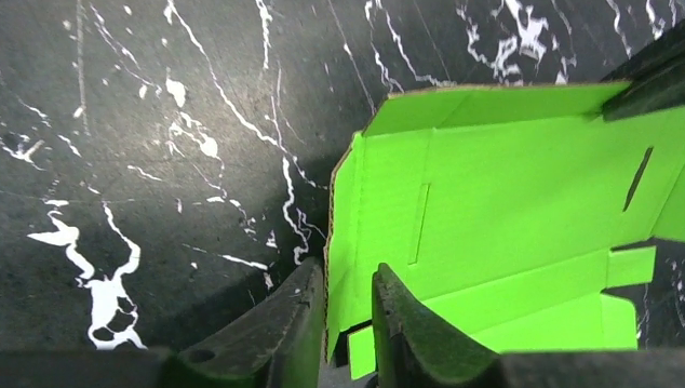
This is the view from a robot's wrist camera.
- does pixel (257, 295) sit further than 3 inches away from the lens
- Yes
- How much further from the camera does pixel (321, 68) appear to be than pixel (99, 83)?
- Taking pixel (99, 83) as the reference, pixel (321, 68) is farther away by 1.2 inches.
- camera to pixel (432, 297) distance pls
- Pixel (432, 297) has a depth from the camera of 7.4 inches.
